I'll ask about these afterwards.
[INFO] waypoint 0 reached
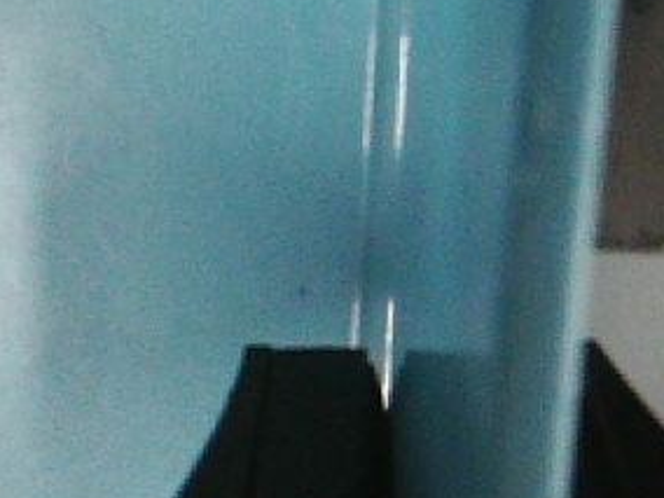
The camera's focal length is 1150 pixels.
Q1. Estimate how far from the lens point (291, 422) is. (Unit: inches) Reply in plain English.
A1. In this image, the depth of point (291, 422) is roughly 3.9 inches.

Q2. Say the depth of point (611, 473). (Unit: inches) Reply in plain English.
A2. The picture puts point (611, 473) at a depth of 3.4 inches.

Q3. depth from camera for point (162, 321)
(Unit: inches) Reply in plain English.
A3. Seen from the camera, point (162, 321) lies at a depth of 7.2 inches.

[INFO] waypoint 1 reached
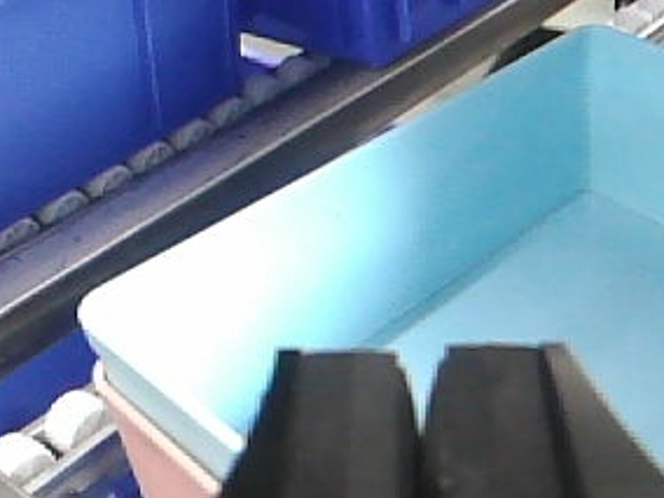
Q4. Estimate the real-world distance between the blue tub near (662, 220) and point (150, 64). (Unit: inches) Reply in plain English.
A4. As the crow flies, the blue tub near (662, 220) to point (150, 64) is 13.5 inches.

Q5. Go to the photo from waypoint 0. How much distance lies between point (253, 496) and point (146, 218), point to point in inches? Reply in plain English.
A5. Measured in 3D, the distance from point (253, 496) to point (146, 218) is 3.6 inches.

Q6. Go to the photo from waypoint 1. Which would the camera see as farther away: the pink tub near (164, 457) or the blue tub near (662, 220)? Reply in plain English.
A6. Of the pink tub near (164, 457) and the blue tub near (662, 220), the camera is farther from the blue tub.

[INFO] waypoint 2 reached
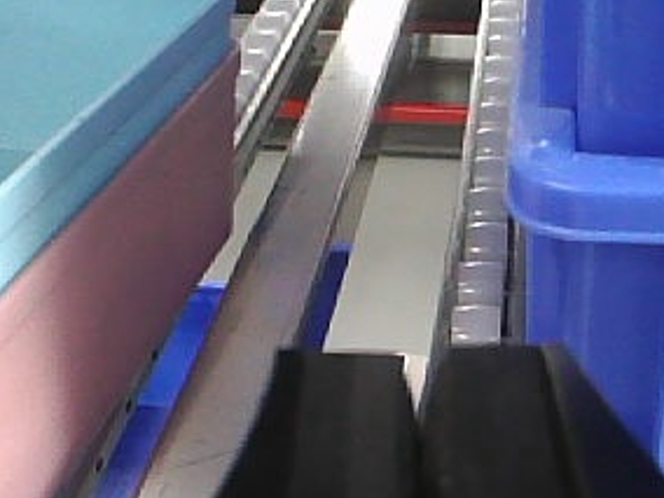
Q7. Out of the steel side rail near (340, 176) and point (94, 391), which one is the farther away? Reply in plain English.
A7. Of the steel side rail near (340, 176) and point (94, 391), the one with the larger depth is the steel side rail near (340, 176).

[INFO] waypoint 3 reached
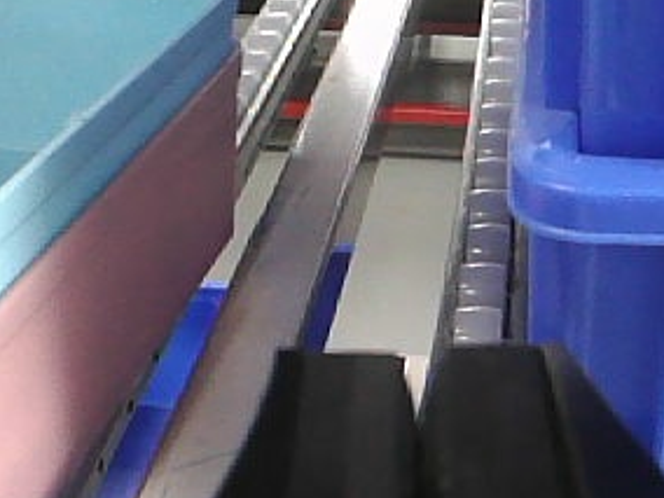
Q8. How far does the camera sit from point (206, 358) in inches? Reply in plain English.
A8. The z-distance from the camera to point (206, 358) is 18.3 inches.

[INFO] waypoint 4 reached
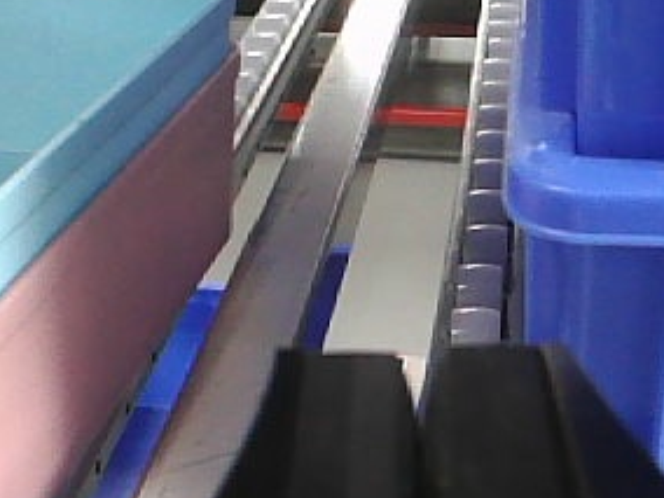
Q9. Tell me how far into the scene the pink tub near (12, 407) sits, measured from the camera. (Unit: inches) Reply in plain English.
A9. The camera sees the pink tub near (12, 407) at a depth of 14.6 inches.

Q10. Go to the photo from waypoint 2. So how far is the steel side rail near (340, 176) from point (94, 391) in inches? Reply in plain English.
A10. A straight line from the steel side rail near (340, 176) to point (94, 391) would be 8.4 inches long.

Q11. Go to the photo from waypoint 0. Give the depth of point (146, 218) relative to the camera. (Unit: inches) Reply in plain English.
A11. Relative to the camera, point (146, 218) sits at a depth of 6.9 inches.

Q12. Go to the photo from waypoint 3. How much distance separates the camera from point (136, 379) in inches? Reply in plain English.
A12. Along the camera's viewing axis, point (136, 379) is 18.6 inches out.

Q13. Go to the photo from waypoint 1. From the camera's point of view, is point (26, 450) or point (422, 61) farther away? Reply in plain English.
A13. In terms of distance to the camera, between point (422, 61) and point (26, 450) the larger belongs to point (422, 61).

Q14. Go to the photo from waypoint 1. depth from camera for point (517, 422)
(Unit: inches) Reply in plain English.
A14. The estimated depth of point (517, 422) from the camera is 4.1 inches.

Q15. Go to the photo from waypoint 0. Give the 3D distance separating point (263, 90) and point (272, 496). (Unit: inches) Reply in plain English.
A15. The distance separating point (263, 90) and point (272, 496) is roughly 3.8 inches.

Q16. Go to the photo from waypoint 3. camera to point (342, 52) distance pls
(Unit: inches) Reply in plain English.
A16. Relative to the camera, point (342, 52) sits at a depth of 30.7 inches.

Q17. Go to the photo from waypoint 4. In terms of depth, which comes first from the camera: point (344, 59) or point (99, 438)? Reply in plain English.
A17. The nearer to the camera, of point (344, 59) and point (99, 438), is point (99, 438).

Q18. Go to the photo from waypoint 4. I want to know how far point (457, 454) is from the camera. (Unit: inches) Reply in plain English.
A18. The camera sees point (457, 454) at a depth of 3.7 inches.

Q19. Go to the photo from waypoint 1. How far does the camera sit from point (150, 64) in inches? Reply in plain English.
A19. The distance between the lens and point (150, 64) is 29.9 inches.

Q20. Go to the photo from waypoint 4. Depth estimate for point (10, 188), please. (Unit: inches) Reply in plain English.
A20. The camera sees point (10, 188) at a depth of 13.6 inches.

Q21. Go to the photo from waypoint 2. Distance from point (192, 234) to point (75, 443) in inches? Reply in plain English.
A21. A string stretched from point (75, 443) to point (192, 234) would measure 4.2 inches.

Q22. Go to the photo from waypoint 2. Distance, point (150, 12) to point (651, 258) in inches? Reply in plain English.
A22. distance from point (150, 12) to point (651, 258) is roughly 11.9 inches

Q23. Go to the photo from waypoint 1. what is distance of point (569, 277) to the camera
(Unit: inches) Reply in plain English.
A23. The picture puts point (569, 277) at a depth of 24.5 inches.

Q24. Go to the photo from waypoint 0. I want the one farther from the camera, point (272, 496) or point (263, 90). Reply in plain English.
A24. Between point (272, 496) and point (263, 90), the object deeper in the scene is point (263, 90).

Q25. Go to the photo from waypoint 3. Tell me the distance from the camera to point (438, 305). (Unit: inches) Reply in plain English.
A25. The distance between the lens and point (438, 305) is 19.6 inches.

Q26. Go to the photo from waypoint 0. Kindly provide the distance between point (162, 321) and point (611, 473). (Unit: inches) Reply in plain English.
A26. Point (162, 321) and point (611, 473) are 4.3 inches apart.

